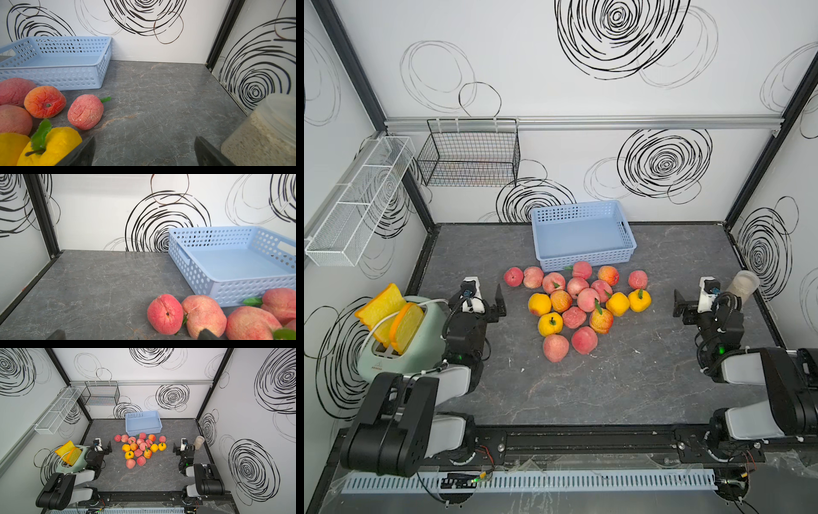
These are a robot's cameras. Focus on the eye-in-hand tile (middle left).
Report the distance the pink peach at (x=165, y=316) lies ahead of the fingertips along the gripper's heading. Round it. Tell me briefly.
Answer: I'd say 0.10 m.
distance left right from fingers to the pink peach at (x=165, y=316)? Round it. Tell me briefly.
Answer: 0.06 m to the right to line up with the pink peach at (x=165, y=316).
